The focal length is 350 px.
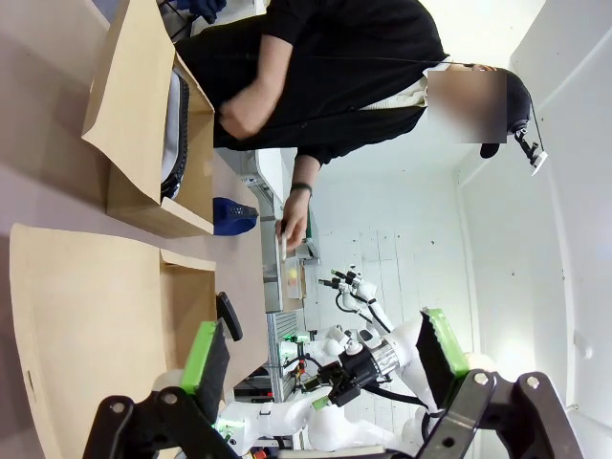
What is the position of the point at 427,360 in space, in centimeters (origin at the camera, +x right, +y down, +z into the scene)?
(4.6, 4.8, 12.0)

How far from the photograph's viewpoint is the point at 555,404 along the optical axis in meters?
0.07

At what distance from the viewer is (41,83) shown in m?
0.27

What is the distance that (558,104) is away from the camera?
62.01 inches

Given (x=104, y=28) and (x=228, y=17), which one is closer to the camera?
(x=104, y=28)

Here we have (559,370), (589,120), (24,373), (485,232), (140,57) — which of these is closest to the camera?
(24,373)

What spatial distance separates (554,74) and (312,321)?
107.23 inches

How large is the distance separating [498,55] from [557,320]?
1.83 m

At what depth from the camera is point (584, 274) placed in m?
1.49

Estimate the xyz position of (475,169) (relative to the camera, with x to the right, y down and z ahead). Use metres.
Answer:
(1.532, -0.585, 2.839)

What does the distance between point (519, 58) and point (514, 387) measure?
2.62 metres

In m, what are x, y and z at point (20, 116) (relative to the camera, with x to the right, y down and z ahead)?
(-0.285, -0.118, 0.247)

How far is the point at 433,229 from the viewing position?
3165 millimetres

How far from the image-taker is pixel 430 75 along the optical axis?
70.7cm

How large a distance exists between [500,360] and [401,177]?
6.480 ft

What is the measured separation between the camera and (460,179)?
317.1 centimetres

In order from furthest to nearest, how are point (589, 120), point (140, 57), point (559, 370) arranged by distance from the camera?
point (559, 370), point (589, 120), point (140, 57)

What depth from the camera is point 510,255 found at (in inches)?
91.63

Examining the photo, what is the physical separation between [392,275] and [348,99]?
2.52 m

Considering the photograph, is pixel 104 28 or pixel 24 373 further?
pixel 104 28

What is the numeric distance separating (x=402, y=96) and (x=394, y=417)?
3.17 meters

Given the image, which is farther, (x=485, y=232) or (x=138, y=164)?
(x=485, y=232)

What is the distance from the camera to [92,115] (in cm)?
22.3
